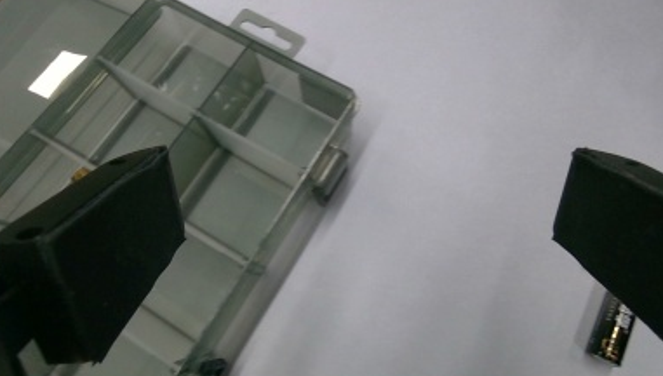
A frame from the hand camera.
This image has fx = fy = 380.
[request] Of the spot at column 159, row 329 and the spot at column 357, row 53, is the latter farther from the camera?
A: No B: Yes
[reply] B
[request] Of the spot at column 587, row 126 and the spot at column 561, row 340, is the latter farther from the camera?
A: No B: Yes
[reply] A
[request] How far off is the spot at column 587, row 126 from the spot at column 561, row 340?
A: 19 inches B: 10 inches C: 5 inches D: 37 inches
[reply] C
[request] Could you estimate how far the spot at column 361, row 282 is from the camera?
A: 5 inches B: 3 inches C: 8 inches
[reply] C
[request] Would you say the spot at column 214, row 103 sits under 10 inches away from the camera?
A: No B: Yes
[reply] B
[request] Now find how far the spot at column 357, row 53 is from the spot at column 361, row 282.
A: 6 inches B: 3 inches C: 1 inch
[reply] A
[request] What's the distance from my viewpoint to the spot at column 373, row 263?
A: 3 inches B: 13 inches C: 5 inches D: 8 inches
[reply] D
